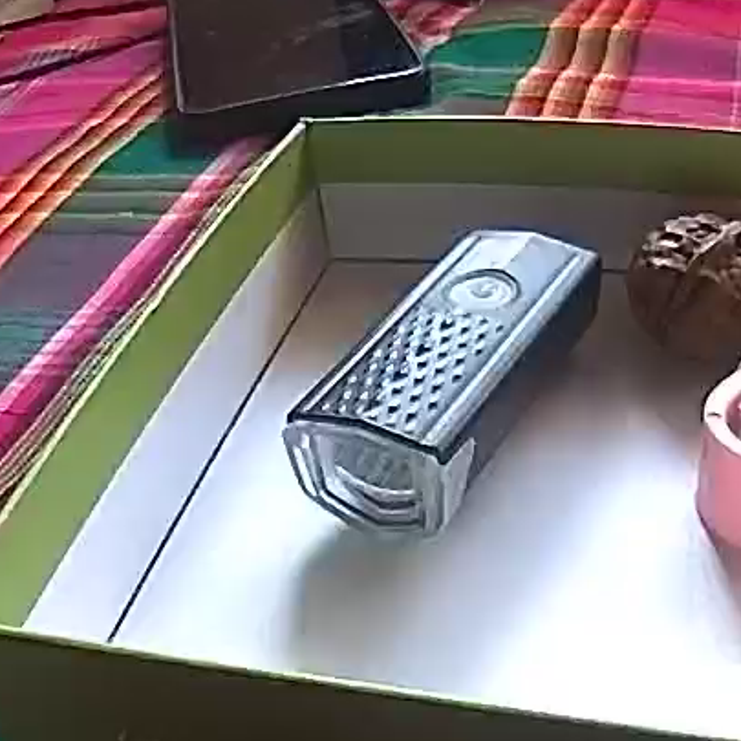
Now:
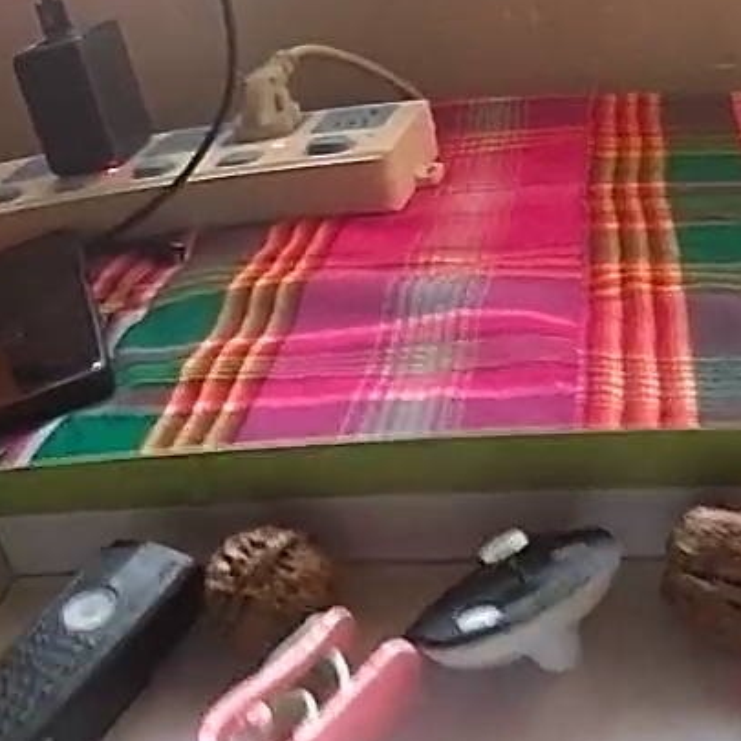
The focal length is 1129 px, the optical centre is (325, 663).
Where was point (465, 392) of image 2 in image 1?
out of view
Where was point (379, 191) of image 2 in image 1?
out of view
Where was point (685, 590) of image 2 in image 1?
out of view
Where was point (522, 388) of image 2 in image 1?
out of view
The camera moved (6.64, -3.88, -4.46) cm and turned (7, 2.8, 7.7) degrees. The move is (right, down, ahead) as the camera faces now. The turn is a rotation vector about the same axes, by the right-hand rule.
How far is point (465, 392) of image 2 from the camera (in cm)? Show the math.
In image 1: out of view, so can't triangulate
Estimated depth ≈ 31.6 cm
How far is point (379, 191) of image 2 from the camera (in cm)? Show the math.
In image 1: out of view, so can't triangulate
Estimated depth ≈ 42.6 cm
